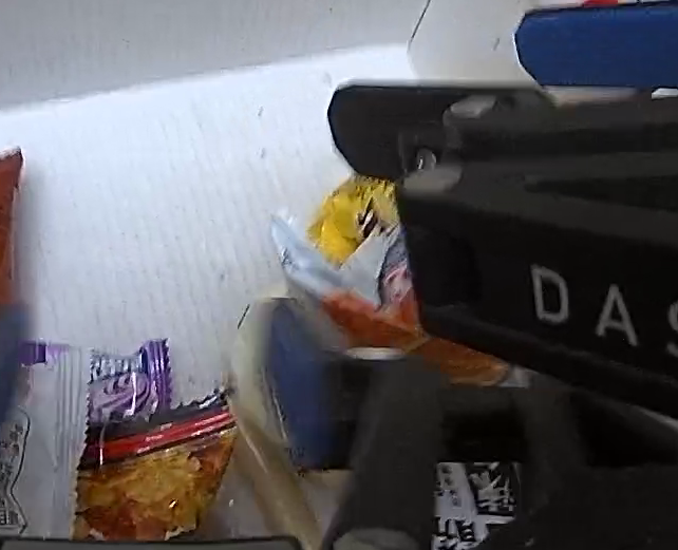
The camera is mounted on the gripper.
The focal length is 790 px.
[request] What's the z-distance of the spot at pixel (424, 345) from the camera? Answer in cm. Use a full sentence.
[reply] In camera coordinates, the spot at pixel (424, 345) has a depth of 15.5 cm.
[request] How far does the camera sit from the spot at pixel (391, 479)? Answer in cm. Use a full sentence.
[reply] From the lens, the spot at pixel (391, 479) is about 7.9 cm away.
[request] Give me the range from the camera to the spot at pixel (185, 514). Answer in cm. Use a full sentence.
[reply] The camera sees the spot at pixel (185, 514) at a depth of 16.8 cm.
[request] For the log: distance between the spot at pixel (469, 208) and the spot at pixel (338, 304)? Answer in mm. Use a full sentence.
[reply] The spot at pixel (338, 304) lies at a distance from the spot at pixel (469, 208) of about 75 mm.
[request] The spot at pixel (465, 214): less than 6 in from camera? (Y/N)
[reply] Y
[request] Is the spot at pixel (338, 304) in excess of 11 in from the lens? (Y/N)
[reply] N
